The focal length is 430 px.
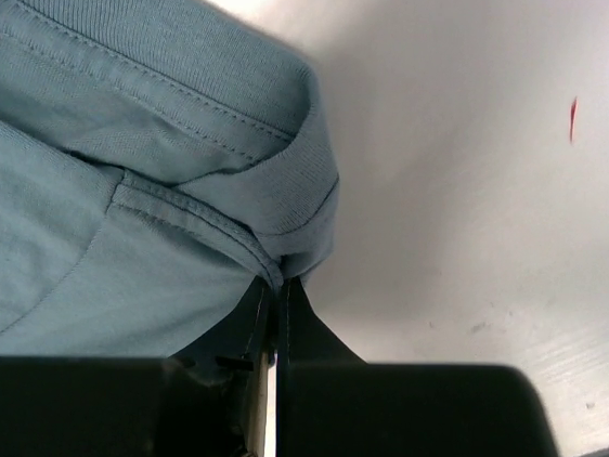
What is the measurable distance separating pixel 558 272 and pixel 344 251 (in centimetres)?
7.7

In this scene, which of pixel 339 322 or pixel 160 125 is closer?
pixel 160 125

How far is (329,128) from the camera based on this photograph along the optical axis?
119mm

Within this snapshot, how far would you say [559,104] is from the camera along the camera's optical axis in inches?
4.55

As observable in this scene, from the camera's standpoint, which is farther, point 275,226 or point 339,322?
point 339,322

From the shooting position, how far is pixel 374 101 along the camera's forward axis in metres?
0.12

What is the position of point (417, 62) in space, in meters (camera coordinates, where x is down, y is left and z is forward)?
(-0.042, -0.029, 0.109)

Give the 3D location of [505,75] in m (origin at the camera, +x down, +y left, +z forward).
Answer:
(-0.040, -0.052, 0.111)

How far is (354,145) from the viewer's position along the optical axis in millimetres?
122

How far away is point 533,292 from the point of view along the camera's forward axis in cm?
15.6

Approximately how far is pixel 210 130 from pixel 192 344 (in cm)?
5.8

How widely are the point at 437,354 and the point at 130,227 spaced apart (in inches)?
5.09

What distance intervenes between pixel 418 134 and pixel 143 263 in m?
0.10

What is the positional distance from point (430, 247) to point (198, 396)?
0.375 feet

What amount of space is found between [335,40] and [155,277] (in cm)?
9.4

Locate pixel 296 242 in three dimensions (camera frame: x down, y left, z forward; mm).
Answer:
(4, 3, 133)

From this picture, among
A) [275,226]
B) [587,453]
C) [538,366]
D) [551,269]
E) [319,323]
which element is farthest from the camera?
[587,453]

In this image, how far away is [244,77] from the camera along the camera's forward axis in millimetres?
109

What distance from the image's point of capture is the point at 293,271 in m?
0.14

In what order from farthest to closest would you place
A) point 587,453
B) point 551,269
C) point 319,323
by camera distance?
1. point 587,453
2. point 551,269
3. point 319,323

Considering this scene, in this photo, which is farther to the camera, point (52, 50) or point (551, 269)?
point (551, 269)

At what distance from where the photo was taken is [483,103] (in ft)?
0.38

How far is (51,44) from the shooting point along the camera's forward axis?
0.10 meters
